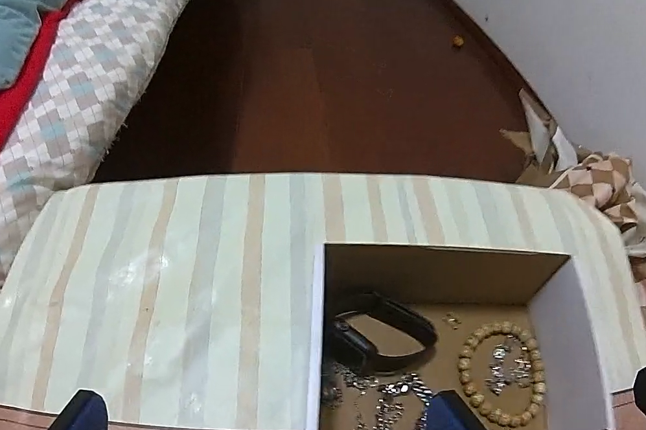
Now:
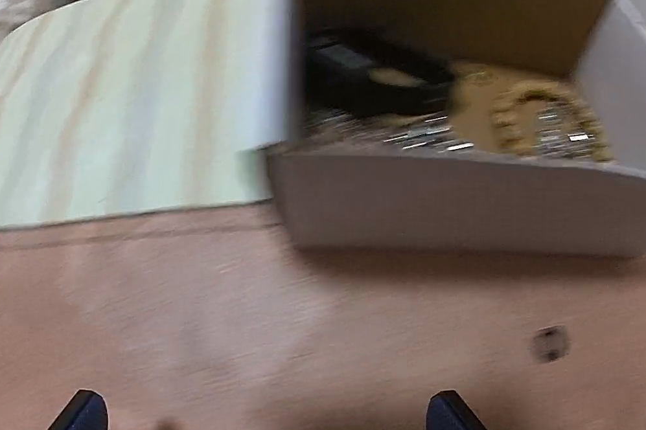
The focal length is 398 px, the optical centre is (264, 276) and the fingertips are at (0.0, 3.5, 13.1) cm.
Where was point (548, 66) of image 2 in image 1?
[510, 299]
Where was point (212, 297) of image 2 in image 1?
out of view
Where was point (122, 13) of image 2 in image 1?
[169, 218]
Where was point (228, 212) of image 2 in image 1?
out of view
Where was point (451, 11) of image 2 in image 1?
[440, 281]
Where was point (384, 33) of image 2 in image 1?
[387, 298]
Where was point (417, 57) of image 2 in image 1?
[409, 320]
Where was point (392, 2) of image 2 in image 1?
[396, 278]
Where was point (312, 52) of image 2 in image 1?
[334, 331]
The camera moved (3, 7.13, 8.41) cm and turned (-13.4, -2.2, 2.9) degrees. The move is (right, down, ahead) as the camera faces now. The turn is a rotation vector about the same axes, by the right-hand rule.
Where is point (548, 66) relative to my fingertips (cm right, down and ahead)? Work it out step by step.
Same point in image 1: (510, 299)
Lens distortion: too large to triangulate
Depth ≈ 16.1 cm
Right of the camera ≈ 16.3 cm
Down from the camera ≈ -12.1 cm
Offset = (right, down, depth) - fingertips = (16.3, -12.1, 16.1) - (0.0, 3.5, 13.1) = (16.3, -15.6, 3.0) cm
Would closing now pinch that exact spot? no
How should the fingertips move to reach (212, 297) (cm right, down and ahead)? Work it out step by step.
Same point in image 1: out of view, so can't triangulate
Depth ≈ 15.8 cm
Right of the camera = (x - centre x) × depth / focal length = (212 - 264) × 15.8 / 398 = -2.1 cm
Down from the camera = (y - centre y) × depth / focal length = (297 - 276) × 15.8 / 398 = 0.8 cm
Offset = (right, down, depth) - fingertips = (-2.1, 0.8, 15.8) - (0.0, 3.5, 13.1) = (-2.1, -2.7, 2.7) cm
Would closing now pinch that exact spot? no
